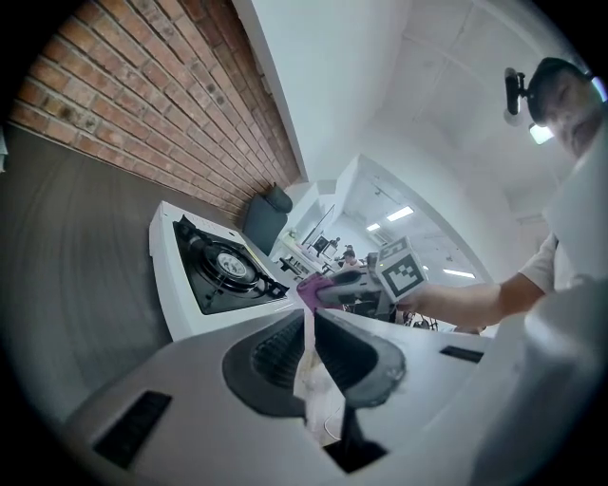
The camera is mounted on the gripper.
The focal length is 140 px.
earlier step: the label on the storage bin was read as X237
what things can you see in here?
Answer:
there's a gas stove, a brick wall, a person in a cap, a second gripper with a black and white marker, some ceiling lights and a dark wooden surface.
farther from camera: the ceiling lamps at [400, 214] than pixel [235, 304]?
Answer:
Yep.
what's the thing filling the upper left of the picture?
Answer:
that's a wall made of reddish bricks.
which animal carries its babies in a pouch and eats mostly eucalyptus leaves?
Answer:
the koala
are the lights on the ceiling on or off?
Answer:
switched on
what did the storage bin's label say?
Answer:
the storage bin's label said X237.
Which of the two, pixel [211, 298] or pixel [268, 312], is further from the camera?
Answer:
Pixel [268, 312].
